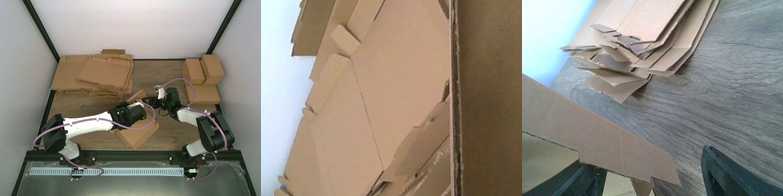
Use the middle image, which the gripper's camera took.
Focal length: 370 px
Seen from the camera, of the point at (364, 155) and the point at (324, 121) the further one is the point at (324, 121).
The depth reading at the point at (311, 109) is 64.3 cm.
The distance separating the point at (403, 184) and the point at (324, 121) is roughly 24.5 cm.
